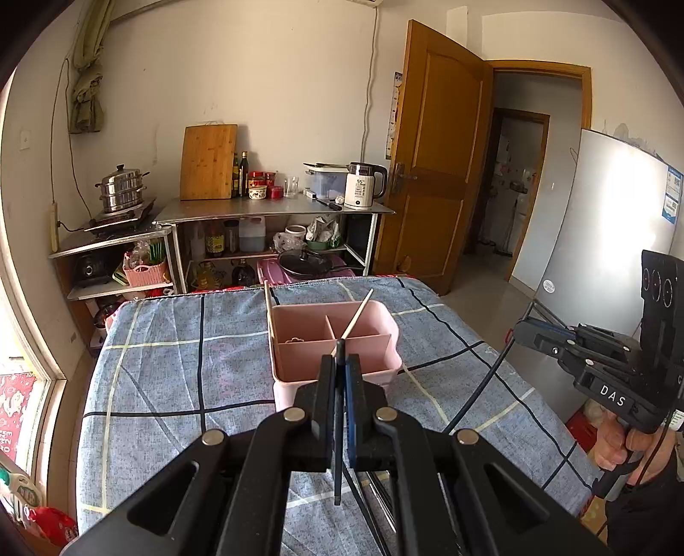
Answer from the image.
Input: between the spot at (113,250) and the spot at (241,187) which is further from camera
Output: spot at (241,187)
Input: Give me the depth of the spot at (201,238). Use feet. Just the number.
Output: 4.3
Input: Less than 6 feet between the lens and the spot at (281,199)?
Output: yes
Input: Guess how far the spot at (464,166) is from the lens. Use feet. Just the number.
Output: 4.9
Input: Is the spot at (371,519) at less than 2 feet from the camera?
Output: yes
